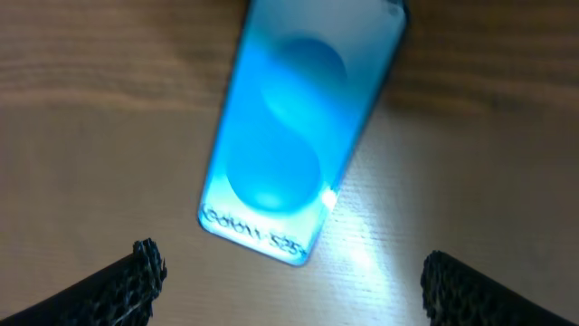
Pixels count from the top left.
Query: At what distance from the camera does the point at (130, 110) appear?
[A] 96 millimetres
[B] 348 millimetres
[C] 183 millimetres
Result: C
Query: Depth to the point at (240, 221), please.
[A] 186 millimetres
[B] 391 millimetres
[C] 270 millimetres
[D] 568 millimetres
Result: A
Query: How far apart are the point at (119, 196) and the point at (476, 191) in real space, point to point?
[A] 393 millimetres
[B] 228 millimetres
Result: B
Query: The point at (119, 196) is how far from the camera?
[A] 389 millimetres
[B] 743 millimetres
[C] 204 millimetres
[D] 107 millimetres
Result: C
Query: How much distance separates the camera from the point at (476, 191)?
[A] 165 millimetres
[B] 76 millimetres
Result: A
Query: Check if the point at (475, 193) is closer to camera than the point at (85, 290).
[A] Yes
[B] No
Result: B
Query: How far is the point at (311, 149) from where the picture was taken?
[A] 87 millimetres
[B] 582 millimetres
[C] 164 millimetres
[D] 309 millimetres
Result: C
Query: How far apart, point to point, are the point at (475, 193) and the point at (311, 149)?
[A] 144 millimetres
[B] 96 millimetres
Result: B
